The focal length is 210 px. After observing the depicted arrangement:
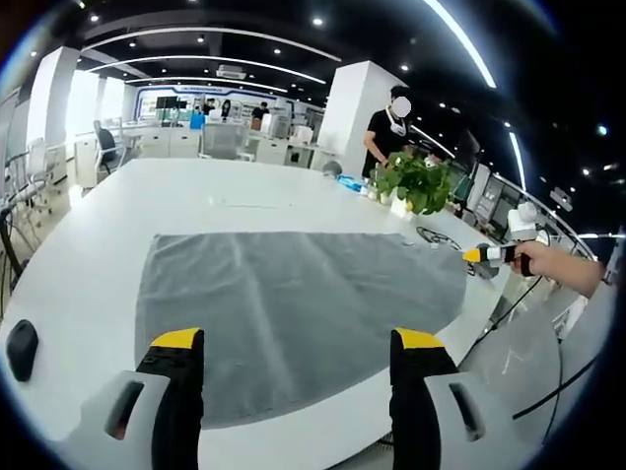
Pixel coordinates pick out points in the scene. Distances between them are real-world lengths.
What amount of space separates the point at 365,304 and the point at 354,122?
3.492 m

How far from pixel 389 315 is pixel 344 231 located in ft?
0.992

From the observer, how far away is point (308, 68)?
4265mm

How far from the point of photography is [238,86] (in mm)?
5214

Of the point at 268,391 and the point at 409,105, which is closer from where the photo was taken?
the point at 268,391

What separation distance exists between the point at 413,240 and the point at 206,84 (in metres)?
7.446

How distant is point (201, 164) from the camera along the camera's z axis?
833mm

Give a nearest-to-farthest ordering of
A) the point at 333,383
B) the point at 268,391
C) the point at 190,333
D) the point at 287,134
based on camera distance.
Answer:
the point at 190,333
the point at 268,391
the point at 333,383
the point at 287,134

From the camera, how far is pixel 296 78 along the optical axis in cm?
494.4

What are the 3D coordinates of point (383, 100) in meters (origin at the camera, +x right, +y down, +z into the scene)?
(1.332, -2.496, 3.124)

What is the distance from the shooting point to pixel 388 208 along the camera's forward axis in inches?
38.20

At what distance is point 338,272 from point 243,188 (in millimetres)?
457

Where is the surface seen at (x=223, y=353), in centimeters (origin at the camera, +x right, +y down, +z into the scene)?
(-10.0, 13.3, 19.3)

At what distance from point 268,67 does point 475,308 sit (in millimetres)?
6617

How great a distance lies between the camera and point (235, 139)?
2307 mm

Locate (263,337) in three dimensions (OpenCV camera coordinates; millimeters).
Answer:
(-60, 126, 230)

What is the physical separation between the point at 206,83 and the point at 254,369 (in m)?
7.633

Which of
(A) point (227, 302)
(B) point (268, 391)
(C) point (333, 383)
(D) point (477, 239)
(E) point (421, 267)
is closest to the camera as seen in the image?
(B) point (268, 391)

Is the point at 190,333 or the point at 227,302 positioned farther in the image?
the point at 227,302

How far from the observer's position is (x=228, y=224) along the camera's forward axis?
0.444 m

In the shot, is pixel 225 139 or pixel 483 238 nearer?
pixel 483 238

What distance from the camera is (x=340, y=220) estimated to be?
25.40 inches

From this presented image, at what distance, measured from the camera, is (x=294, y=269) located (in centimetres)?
36.8
